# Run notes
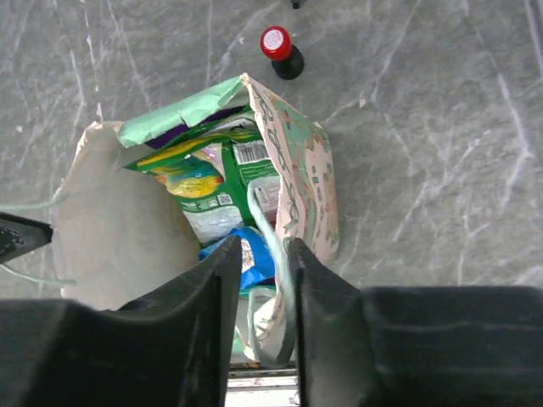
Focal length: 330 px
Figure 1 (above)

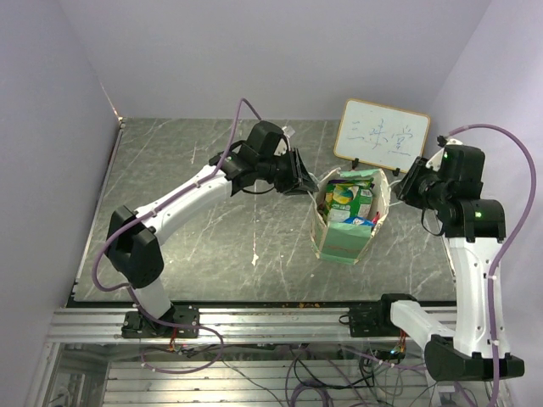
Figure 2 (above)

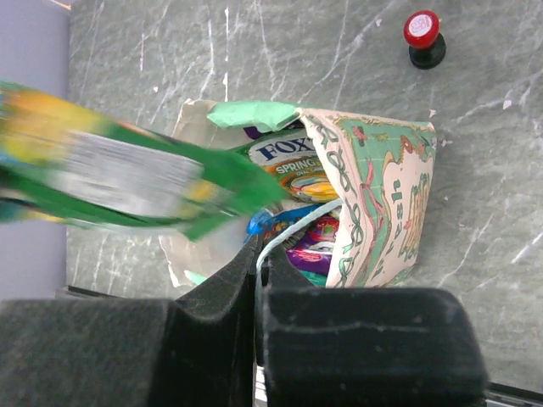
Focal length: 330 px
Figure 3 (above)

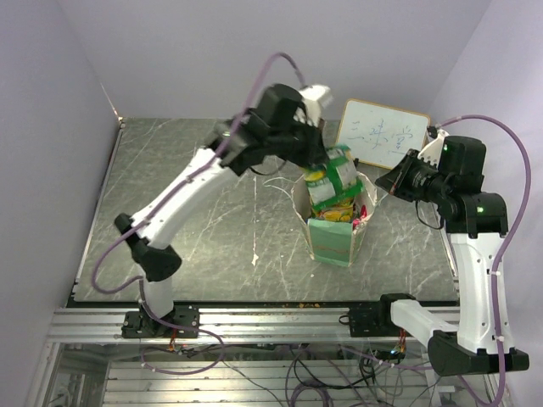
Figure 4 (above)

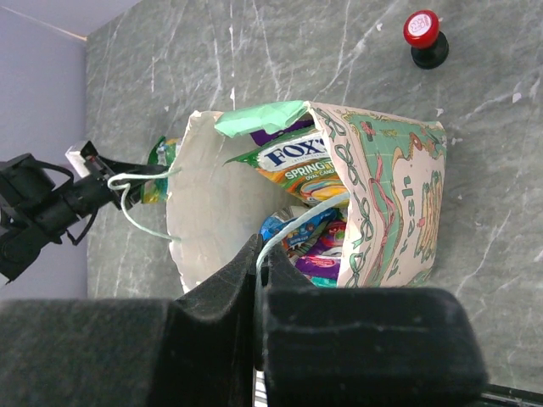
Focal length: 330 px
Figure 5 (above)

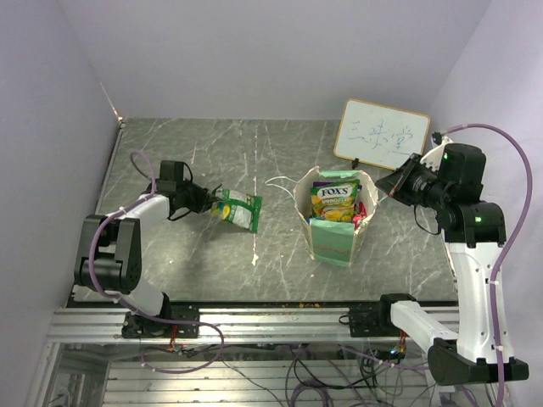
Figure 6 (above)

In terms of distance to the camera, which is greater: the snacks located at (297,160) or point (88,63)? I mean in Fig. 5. point (88,63)
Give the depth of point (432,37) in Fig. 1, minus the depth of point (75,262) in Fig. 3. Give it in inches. -15.8 inches
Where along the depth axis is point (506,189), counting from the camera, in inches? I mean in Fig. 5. 14.4 inches
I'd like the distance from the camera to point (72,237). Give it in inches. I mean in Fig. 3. 31.8 inches
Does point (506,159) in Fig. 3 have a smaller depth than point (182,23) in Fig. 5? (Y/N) Y
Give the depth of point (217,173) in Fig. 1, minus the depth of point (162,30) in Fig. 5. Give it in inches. -16.3 inches
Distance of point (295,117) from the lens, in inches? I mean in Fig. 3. 8.8 inches
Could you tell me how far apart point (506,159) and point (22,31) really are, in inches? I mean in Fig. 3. 39.8 inches
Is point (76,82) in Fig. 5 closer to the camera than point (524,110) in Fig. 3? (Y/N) N
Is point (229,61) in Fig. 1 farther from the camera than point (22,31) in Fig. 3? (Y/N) N
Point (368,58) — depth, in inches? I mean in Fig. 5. 18.0 inches
